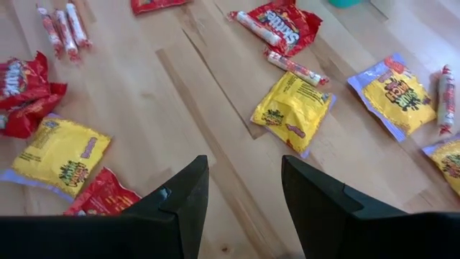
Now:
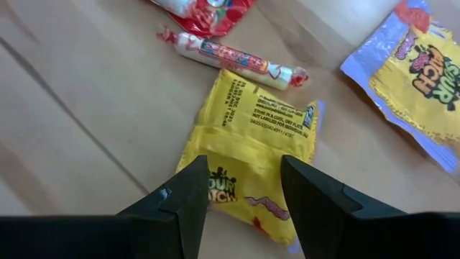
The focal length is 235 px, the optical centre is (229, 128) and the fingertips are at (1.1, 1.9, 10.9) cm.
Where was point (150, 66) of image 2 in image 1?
[254, 64]
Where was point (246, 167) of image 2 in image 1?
[290, 108]
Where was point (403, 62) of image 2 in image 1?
[381, 84]
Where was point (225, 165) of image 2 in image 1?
[280, 109]
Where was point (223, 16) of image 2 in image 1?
[292, 48]
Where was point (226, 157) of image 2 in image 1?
[282, 103]
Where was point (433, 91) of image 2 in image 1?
[396, 100]
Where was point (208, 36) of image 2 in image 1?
[283, 55]
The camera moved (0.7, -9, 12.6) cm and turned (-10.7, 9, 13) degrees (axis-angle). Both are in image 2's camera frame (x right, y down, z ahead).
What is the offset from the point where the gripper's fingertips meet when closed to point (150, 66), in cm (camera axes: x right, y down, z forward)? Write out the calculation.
In image 1: (254, 64)
Lens distortion: small
Corrected for the turn = (254, 64) rotated by (10.7, -9, -13) degrees = (196, 14)
Parallax in y = 14 - 66 = -52 px
Pixels from centre = 14 - 128 = -114 px
Depth = (focal length × move down - pixels from centre × move ahead) / parallax = (235 × (-9) - (-114) × 12.6) / (-52) = (-2115 - (-1436.4)) / (-52) = -678.6 / (-52) = 13.1 cm
Right of the camera = (x - centre x) × depth / focal length = (150 - 229) × 13.1 / 235 = -4.4 cm
Down from the camera = (y - centre y) × depth / focal length = (66 - 128) × 13.1 / 235 = -3.5 cm
Offset = (right, down, depth) - fingertips = (-4.4, -3.5, 13.1) - (1.1, 1.9, 10.9) = (-5.5, -5.4, 2.2) cm
Between the fingers? no
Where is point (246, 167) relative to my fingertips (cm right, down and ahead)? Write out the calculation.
In image 1: (290, 108)
Lens distortion: small
Corrected for the turn = (290, 108) rotated by (10.7, -9, -13) degrees = (243, 55)
Parallax in y = 55 - 167 = -112 px
Pixels from centre = 55 - 128 = -73 px
Depth = (focal length × move down - pixels from centre × move ahead) / parallax = (235 × (-9) - (-73) × 12.6) / (-112) = (-2115 - (-919.8)) / (-112) = -1195.2 / (-112) = 10.7 cm
Right of the camera = (x - centre x) × depth / focal length = (246 - 229) × 10.7 / 235 = 0.8 cm
Down from the camera = (y - centre y) × depth / focal length = (167 - 128) × 10.7 / 235 = 1.8 cm
Offset = (right, down, depth) - fingertips = (0.8, 1.8, 10.7) - (1.1, 1.9, 10.9) = (-0.3, -0.1, -0.2) cm
Between the fingers? yes
